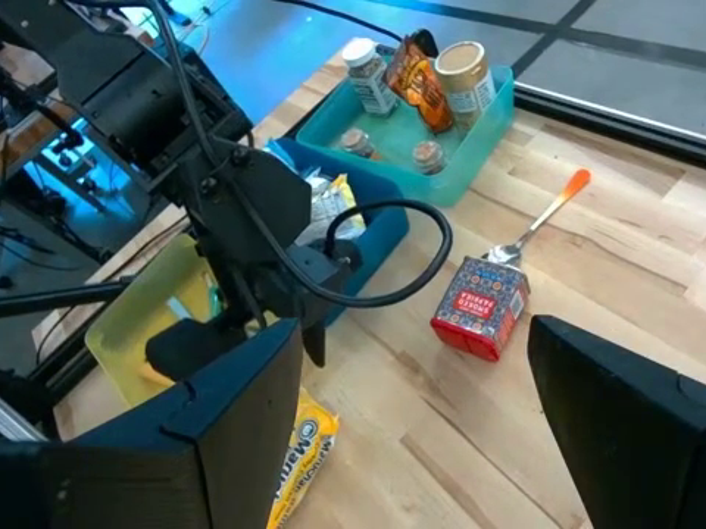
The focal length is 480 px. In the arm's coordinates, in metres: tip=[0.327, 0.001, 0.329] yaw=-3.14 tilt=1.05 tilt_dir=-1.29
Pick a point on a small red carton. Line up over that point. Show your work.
Small red carton: at (481, 303)
Spot straight below the gripper: (592, 526)
Error right in the picture ≈ -0.049 m
Error up in the picture ≈ 0.180 m
Picture right, in the arm's axes = (cos(yaw), sin(yaw)) = (cos(-3.14), sin(-3.14)) = (-1.000, -0.002)
Picture up, in the arm's axes = (-sin(yaw), cos(yaw)) = (0.002, -1.000)
Move = error right × picture right + error up × picture up = -0.049 × (-1.000, -0.002) + 0.180 × (0.002, -1.000) = (0.049, -0.180) m
Target = tip + move = (0.327, 0.001) + (0.049, -0.180) = (0.376, -0.179) m
Length of the move = √(0.049² + (-0.180)²) = 0.187 m
Already lined up (within 0.02 m)? 0.187 ≥ 0.02, so no
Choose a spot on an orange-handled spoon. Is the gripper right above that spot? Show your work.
Orange-handled spoon: at (505, 254)
Spot straight below the gripper: (592, 526)
Error right in the picture ≈ -0.024 m
Error up in the picture ≈ 0.252 m
Picture right, in the arm's axes = (cos(yaw), sin(yaw)) = (cos(-3.14), sin(-3.14)) = (-1.000, -0.002)
Picture up, in the arm's axes = (-sin(yaw), cos(yaw)) = (0.002, -1.000)
Move = error right × picture right + error up × picture up = -0.024 × (-1.000, -0.002) + 0.252 × (0.002, -1.000) = (0.025, -0.252) m
Target = tip + move = (0.327, 0.001) + (0.025, -0.252) = (0.352, -0.251) m
Length of the move = √(0.025² + (-0.252)²) = 0.253 m
Lined up (within 0.02 m)? 0.253 ≥ 0.02, so no
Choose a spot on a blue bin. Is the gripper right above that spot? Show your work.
Blue bin: at (387, 221)
Spot straight below the gripper: (592, 526)
Error right in the picture ≈ -0.138 m
Error up in the picture ≈ 0.305 m
Picture right, in the arm's axes = (cos(yaw), sin(yaw)) = (cos(-3.14), sin(-3.14)) = (-1.000, -0.002)
Picture up, in the arm's axes = (-sin(yaw), cos(yaw)) = (0.002, -1.000)
Move = error right × picture right + error up × picture up = -0.138 × (-1.000, -0.002) + 0.305 × (0.002, -1.000) = (0.139, -0.305) m
Target = tip + move = (0.327, 0.001) + (0.139, -0.305) = (0.466, -0.304) m
Length of the move = √(0.139² + (-0.305)²) = 0.335 m
Lined up (within 0.02 m)? 0.335 ≥ 0.02, so no
